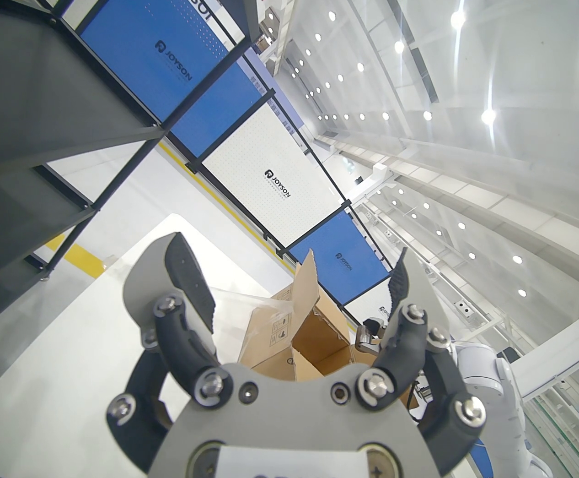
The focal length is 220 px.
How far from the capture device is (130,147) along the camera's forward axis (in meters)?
1.722

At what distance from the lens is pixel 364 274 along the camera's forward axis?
326.4 centimetres

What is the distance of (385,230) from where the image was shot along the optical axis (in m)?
6.863

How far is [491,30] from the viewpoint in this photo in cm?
296.1

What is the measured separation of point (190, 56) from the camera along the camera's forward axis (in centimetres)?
192.6

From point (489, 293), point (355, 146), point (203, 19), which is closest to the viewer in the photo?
point (203, 19)

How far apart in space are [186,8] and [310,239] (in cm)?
260.8

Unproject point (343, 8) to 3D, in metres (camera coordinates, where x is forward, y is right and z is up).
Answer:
(4.491, 1.186, 5.132)

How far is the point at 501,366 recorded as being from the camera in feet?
1.251

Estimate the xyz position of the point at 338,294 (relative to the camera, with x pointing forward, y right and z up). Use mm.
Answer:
(3424, 779, -870)

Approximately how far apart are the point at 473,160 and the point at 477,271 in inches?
128.13

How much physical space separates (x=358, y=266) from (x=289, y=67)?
650.6cm

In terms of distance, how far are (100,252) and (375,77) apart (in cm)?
702.8

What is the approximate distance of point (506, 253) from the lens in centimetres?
510.3

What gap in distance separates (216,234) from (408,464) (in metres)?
2.073

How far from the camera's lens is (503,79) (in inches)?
135.31

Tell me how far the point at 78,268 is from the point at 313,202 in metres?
2.229

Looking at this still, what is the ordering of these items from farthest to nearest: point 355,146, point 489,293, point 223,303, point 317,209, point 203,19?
point 355,146
point 489,293
point 317,209
point 203,19
point 223,303

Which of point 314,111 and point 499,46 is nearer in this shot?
point 499,46

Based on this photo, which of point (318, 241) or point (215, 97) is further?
point (318, 241)

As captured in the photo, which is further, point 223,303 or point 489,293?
point 489,293

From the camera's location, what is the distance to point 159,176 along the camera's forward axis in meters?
1.806

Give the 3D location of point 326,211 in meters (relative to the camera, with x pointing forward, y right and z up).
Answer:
(2.769, 0.476, 0.346)
